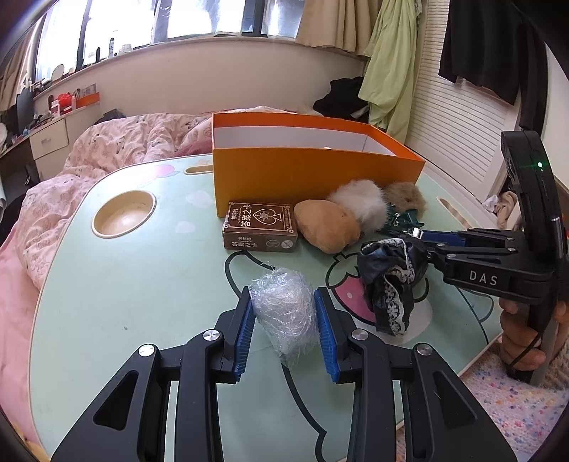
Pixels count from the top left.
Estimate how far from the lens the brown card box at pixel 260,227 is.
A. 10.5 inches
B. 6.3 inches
B
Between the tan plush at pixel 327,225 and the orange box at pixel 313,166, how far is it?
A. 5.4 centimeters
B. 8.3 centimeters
A
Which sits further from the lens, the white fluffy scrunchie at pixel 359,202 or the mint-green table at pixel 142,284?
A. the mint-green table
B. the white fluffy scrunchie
B
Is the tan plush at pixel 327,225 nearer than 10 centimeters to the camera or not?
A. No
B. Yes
A
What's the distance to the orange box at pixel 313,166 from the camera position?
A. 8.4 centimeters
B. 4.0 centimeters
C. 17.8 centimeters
C
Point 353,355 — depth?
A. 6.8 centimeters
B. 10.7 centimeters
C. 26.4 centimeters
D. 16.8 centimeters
A
